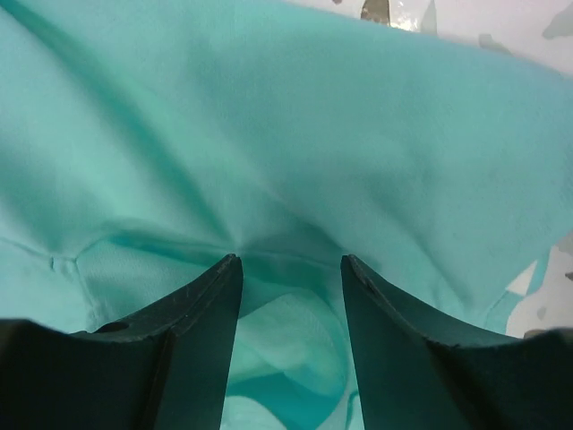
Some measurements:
Range to pixel column 287, row 105? No need to be exact.

134 millimeters

Range to pixel column 409, row 79? No need to be exact.

137 millimeters

Range to pixel column 0, row 134? No need to be exact.

129 millimeters

Range to pixel column 312, row 212? No need to be exact.

149 millimeters

